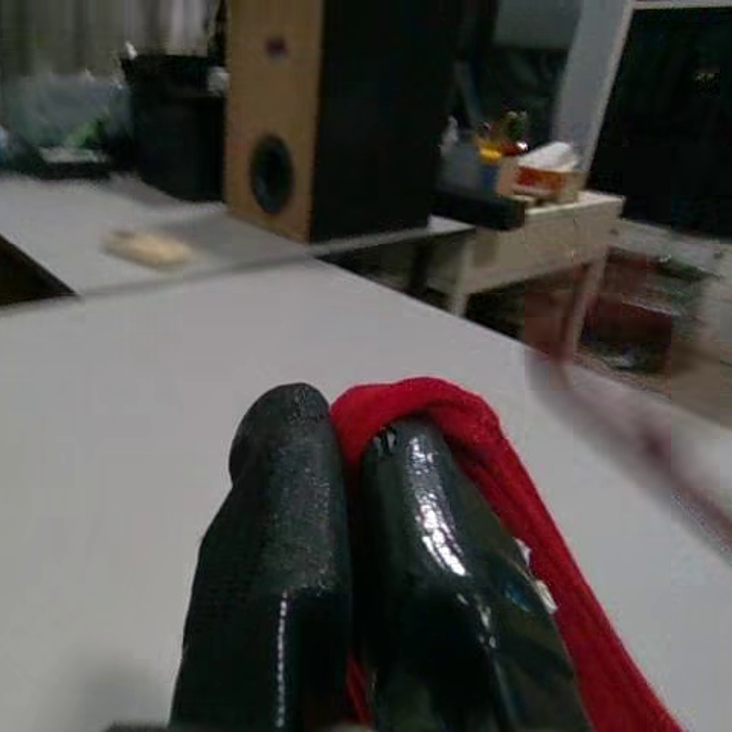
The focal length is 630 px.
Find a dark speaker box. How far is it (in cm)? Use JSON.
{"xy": [319, 107], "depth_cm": 79.9}
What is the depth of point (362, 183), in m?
0.883
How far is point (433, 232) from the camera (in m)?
0.997
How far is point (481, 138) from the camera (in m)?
1.136
